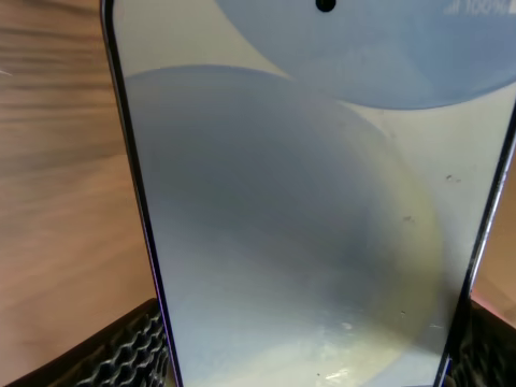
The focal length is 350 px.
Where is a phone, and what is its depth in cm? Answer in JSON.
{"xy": [323, 113], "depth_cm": 6.5}
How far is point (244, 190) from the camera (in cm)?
7.2
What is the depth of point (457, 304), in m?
0.081
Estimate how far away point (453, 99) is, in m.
0.063
